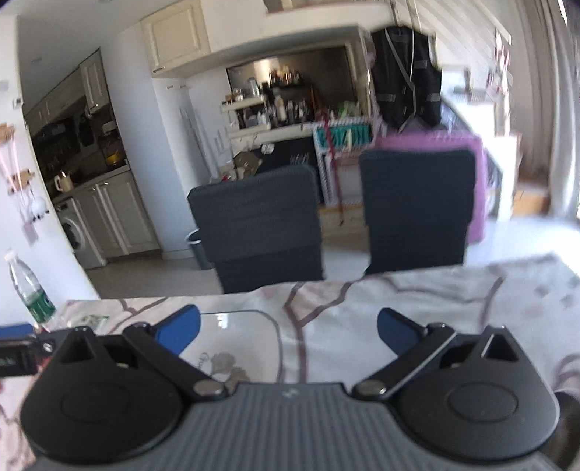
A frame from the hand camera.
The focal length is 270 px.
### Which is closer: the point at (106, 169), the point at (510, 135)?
Checking the point at (106, 169) against the point at (510, 135), the one with less depth is the point at (510, 135).

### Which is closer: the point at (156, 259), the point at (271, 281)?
Checking the point at (156, 259) against the point at (271, 281), the one with less depth is the point at (271, 281).

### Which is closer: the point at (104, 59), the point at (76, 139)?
Checking the point at (104, 59) against the point at (76, 139), the one with less depth is the point at (104, 59).

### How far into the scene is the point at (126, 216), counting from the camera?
The range from the camera to the point at (126, 216) is 231 cm.

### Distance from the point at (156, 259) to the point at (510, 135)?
The straight-line distance between the point at (510, 135) and the point at (156, 259) is 332 cm.

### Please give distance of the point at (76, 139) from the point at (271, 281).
Straight-line distance, the point at (76, 139) to the point at (271, 281): 326 cm.

